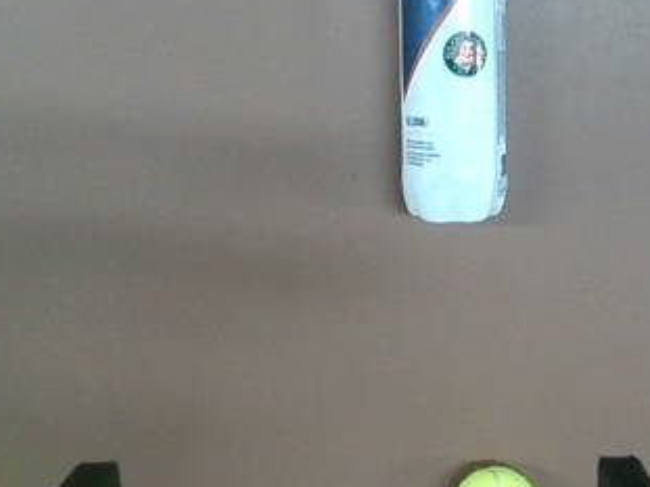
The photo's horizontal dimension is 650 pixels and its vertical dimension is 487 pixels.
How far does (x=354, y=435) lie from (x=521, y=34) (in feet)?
1.138

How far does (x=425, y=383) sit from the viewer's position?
657 millimetres

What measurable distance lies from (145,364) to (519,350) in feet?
0.986

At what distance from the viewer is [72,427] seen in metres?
0.702

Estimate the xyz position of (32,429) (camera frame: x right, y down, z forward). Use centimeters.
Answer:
(-23.7, 15.1, 70.6)

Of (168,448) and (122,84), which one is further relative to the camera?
(168,448)

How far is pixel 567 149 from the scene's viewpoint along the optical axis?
59.6 centimetres

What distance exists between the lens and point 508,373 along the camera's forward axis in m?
0.646

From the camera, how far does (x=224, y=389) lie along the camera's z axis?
0.678 metres

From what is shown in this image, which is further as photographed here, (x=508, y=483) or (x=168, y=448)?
(x=168, y=448)

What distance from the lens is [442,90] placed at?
534 mm

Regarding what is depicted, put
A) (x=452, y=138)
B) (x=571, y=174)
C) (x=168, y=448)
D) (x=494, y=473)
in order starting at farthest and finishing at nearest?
(x=168, y=448), (x=494, y=473), (x=571, y=174), (x=452, y=138)

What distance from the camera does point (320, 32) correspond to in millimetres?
596

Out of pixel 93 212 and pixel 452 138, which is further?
pixel 93 212

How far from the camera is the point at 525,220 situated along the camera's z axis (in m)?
0.614

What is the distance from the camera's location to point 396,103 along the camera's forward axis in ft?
1.981

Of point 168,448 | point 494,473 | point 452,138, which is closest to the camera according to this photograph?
point 452,138

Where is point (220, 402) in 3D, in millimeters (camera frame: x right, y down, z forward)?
(-82, 127, 681)

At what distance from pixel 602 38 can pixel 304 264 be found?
0.286 meters

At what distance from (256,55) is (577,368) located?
13.84 inches

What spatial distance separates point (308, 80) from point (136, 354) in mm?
261

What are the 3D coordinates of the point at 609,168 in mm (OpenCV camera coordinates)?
(217, -57, 595)

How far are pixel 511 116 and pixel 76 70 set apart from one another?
330mm
